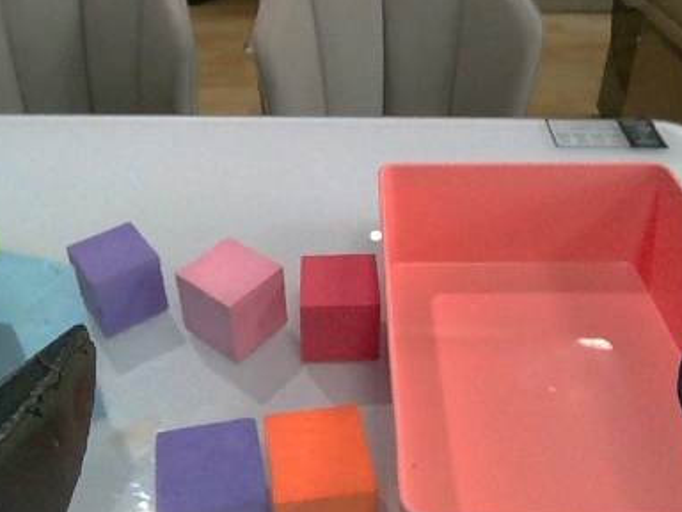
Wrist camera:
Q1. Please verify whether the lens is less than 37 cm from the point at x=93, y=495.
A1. no

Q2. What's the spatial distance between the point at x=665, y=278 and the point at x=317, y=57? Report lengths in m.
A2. The Euclidean distance from the point at x=665, y=278 to the point at x=317, y=57 measures 0.661 m.

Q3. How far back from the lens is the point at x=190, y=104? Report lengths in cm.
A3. The point at x=190, y=104 is at a depth of 111.9 cm.

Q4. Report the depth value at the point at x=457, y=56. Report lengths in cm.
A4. In camera coordinates, the point at x=457, y=56 has a depth of 109.2 cm.

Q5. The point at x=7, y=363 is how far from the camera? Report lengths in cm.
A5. The point at x=7, y=363 appears at a camera distance of 50.5 cm.

